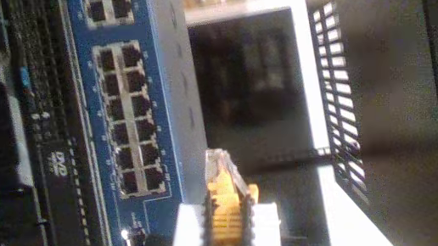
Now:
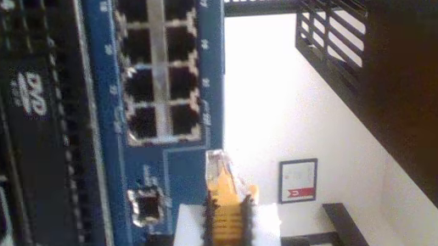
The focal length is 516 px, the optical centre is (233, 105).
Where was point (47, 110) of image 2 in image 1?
[67, 173]
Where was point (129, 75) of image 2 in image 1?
[117, 152]
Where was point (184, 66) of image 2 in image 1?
[149, 143]
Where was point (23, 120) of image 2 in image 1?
[54, 180]
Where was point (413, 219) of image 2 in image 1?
out of view
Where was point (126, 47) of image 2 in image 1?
[114, 135]
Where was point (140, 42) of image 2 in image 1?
[121, 131]
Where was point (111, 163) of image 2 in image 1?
[110, 211]
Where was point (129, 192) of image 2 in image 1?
[124, 232]
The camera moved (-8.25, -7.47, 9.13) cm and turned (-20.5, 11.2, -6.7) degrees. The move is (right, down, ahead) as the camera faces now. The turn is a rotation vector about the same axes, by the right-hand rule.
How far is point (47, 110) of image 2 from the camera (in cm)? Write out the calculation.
In image 1: (67, 173)
Lens distortion: small
Corrected for the turn = (67, 173) rotated by (20.5, -11.2, 6.7) degrees = (-57, -46)
Parallax in y = -46 - 110 = -156 px
Pixels from centre = -46 - 105 = -151 px
Depth = (focal length · move down - pixels from centre · move ahead) / parallax = (516 · (-7.47) - (-151) · 9.13) / (-156) = (-3854.52 - (-1378.63)) / (-156) = -2475.89 / (-156) = 15.9 cm
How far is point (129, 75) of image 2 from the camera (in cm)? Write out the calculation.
In image 1: (117, 152)
Lens distortion: small
Corrected for the turn = (117, 152) rotated by (20.5, -11.2, 6.7) degrees = (3, -62)
Parallax in y = -62 - 75 = -137 px
Pixels from centre = -62 - 105 = -167 px
Depth = (focal length · move down - pixels from centre · move ahead) / parallax = (516 · (-7.47) - (-167) · 9.13) / (-137) = (-3854.52 - (-1524.71)) / (-137) = -2329.81 / (-137) = 17.0 cm
